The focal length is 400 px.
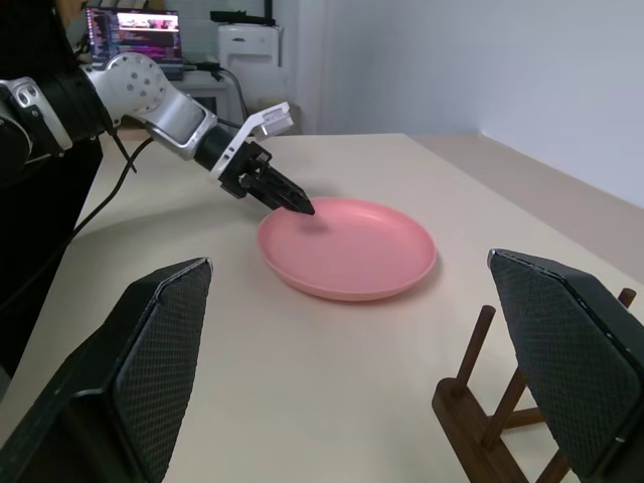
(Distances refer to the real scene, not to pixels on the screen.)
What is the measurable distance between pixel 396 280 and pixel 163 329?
13.77 inches

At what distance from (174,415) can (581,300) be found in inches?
3.04

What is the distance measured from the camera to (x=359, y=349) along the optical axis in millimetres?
321

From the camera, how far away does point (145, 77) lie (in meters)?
0.391

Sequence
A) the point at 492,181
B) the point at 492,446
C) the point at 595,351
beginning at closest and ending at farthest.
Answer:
the point at 595,351
the point at 492,446
the point at 492,181

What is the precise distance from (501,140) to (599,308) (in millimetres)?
917

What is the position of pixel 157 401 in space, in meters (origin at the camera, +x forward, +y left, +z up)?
(0.068, 0.027, -0.028)

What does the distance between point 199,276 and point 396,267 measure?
1.150 feet

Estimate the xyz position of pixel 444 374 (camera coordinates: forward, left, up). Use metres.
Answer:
(0.305, -0.098, -0.102)

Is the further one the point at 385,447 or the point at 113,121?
the point at 113,121

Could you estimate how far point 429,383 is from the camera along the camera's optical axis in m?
0.296

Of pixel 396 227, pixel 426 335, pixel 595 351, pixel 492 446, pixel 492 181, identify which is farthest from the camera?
pixel 492 181

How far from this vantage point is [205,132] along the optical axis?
0.436 meters

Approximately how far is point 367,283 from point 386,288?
0.111ft

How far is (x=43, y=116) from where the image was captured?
347 mm

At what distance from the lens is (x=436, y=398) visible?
0.270 metres

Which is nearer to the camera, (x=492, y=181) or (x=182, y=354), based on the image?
(x=182, y=354)

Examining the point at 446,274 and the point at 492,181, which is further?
the point at 492,181

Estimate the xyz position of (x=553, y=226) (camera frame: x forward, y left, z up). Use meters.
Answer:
(0.541, -0.325, 0.020)

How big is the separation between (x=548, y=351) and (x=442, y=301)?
314 mm

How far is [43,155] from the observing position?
359 mm

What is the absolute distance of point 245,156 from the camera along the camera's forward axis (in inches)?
16.96

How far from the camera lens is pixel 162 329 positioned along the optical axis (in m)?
0.071
